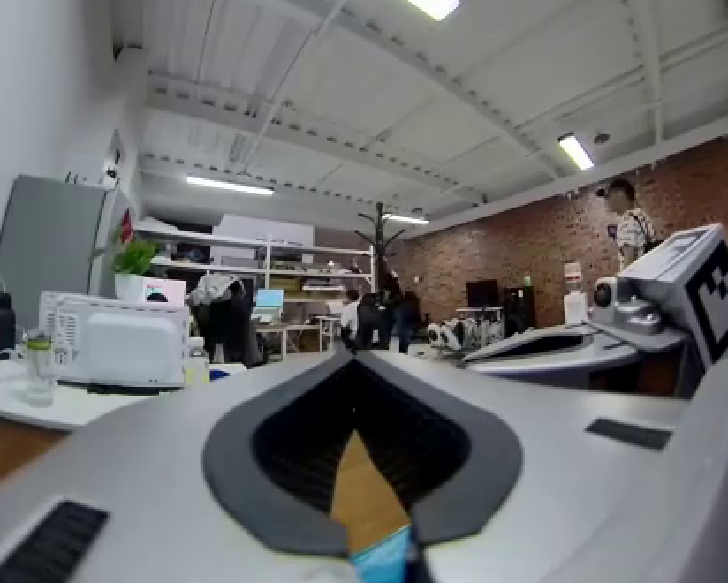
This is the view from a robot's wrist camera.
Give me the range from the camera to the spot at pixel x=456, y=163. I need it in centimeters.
about 338.5cm
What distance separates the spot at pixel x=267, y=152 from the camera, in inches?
about 114.2in
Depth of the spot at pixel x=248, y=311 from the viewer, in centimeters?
about 203.1cm
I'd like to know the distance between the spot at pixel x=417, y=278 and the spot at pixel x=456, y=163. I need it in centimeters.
about 259.9cm
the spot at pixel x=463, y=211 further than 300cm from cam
yes
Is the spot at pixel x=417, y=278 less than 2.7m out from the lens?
no
